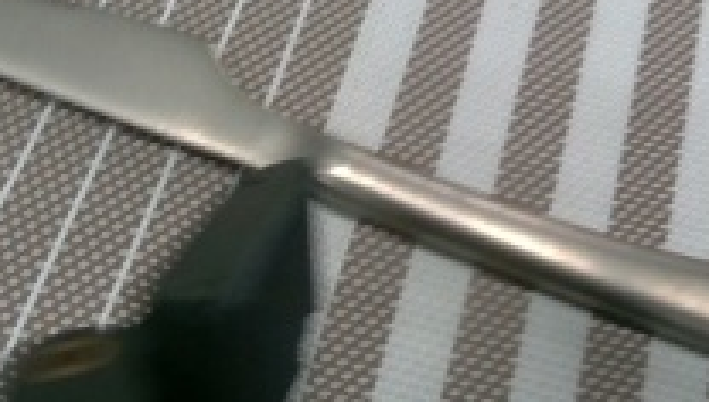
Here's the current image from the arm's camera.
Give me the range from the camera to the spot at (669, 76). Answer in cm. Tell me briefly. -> Looks like 14.2 centimeters.
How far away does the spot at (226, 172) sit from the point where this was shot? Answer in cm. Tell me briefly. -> 14.0 centimeters or so.
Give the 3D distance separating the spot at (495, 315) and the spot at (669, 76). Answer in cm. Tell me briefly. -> My estimate is 6.1 centimeters.
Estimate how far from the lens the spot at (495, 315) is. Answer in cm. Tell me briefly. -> Depth: 12.9 centimeters.
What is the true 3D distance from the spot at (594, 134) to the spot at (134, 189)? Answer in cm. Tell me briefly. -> roughly 8.6 centimeters
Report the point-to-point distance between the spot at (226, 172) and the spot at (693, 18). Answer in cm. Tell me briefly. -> It comes to 10.0 centimeters.
